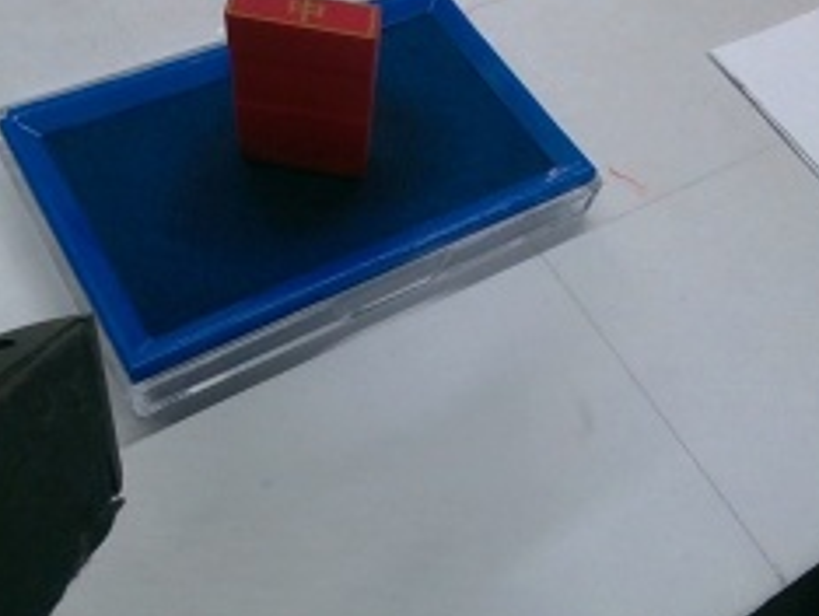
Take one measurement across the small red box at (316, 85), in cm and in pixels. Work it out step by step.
True size ≈ 3.3 cm
Opposite edges: (236, 85), (376, 85)
Size in pixels = 376 − 236 = 140 px
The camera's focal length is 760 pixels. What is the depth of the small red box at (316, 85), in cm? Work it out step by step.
Distance from the camera = focal length × true size / size in pixels = 760 × 3.3 / 140 = 17.9 cm
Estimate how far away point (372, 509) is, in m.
0.18
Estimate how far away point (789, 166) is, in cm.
24.1
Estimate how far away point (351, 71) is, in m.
0.17
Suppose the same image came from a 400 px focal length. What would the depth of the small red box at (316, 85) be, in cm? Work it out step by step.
Distance from the camera = focal length × true size / size in pixels = 400 × 3.3 / 140 = 9.4 cm
